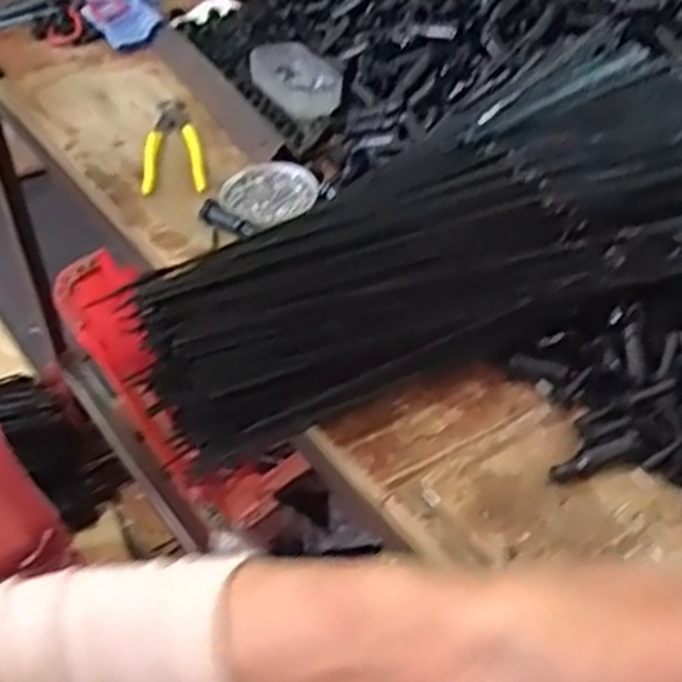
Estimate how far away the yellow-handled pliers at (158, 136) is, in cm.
85.8
